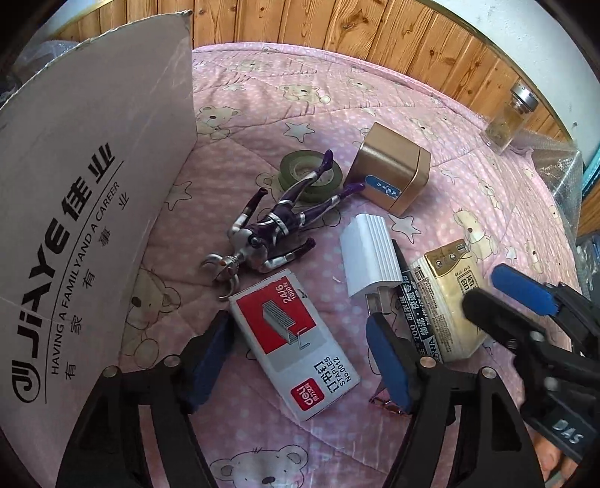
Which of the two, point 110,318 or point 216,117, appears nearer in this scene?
point 110,318

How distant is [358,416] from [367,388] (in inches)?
0.68

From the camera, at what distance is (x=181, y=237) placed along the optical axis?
0.434ft

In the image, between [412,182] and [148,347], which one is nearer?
[148,347]

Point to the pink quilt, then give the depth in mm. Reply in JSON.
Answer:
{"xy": [350, 109], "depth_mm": 237}

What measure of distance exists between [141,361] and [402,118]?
1.237ft

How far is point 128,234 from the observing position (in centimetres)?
9.9

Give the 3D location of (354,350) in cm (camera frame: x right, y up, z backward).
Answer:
(3.1, -5.4, -12.0)

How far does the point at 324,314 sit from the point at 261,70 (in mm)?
350

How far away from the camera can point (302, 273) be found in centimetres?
13.6

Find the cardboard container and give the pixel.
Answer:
[75,210]

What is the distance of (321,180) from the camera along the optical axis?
0.16 meters

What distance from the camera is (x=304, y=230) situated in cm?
14.8

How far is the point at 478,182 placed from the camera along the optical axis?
23.1 cm

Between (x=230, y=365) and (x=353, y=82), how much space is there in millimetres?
402

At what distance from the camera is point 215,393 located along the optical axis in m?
0.10

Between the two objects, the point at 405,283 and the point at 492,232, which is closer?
the point at 405,283

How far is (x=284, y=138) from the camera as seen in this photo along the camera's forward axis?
0.19 meters

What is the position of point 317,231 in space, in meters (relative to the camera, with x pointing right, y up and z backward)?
(0.011, 0.015, -0.150)
